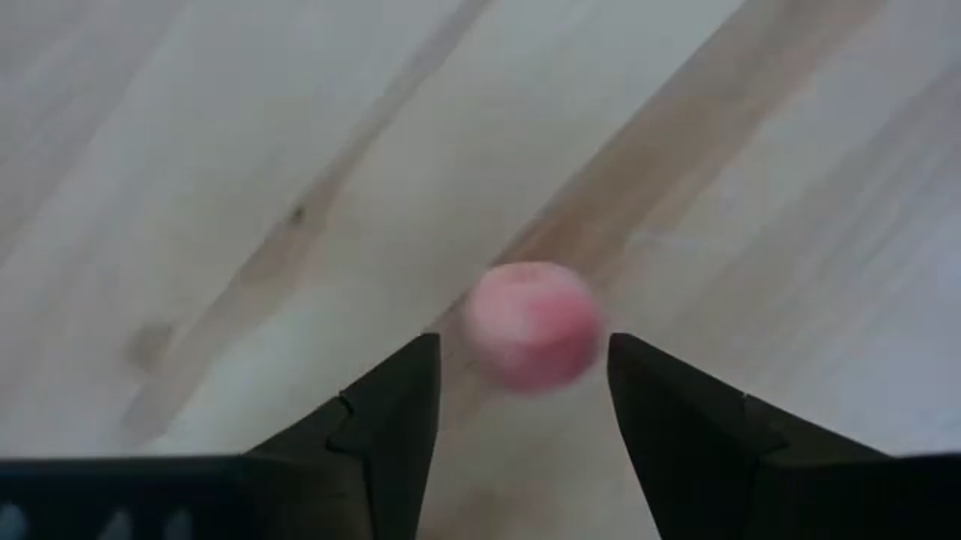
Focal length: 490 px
<question>How far in front of the tool tip does the pink berry located at x=529, y=321 sit along the gripper's pointing direction, ignoring sideways offset?</question>
<answer>1.5 cm</answer>
